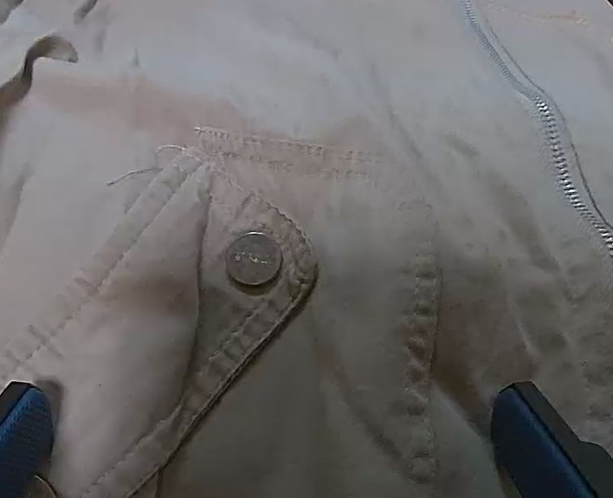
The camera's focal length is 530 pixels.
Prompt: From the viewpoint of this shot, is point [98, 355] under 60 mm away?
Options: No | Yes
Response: No

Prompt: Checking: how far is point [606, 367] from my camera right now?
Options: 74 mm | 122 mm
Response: 122 mm

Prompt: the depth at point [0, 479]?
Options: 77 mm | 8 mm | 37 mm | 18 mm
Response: 77 mm

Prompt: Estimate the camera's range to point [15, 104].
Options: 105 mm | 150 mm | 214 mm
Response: 150 mm

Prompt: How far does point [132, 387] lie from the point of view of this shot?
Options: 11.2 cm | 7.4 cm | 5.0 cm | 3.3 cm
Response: 11.2 cm

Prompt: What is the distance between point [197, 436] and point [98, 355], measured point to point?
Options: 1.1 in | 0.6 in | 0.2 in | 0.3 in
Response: 1.1 in

